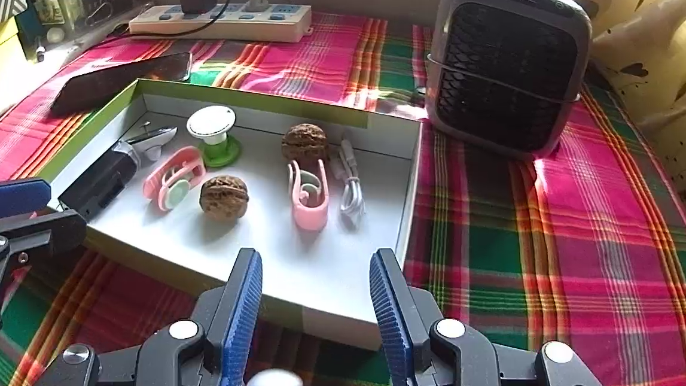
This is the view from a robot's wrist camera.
Question: Suppose you list the objects from nearest to farthest relative to the camera. Is the walnut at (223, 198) listed earlier than the white power strip?
Answer: yes

Question: Imagine walking toward the camera from a point far beyond both objects along its line of sight. Which would you reach second, the walnut or the white power strip?
Answer: the walnut

Question: Mirror this picture across its horizontal midline: is the walnut now left or right of centre?
Answer: left

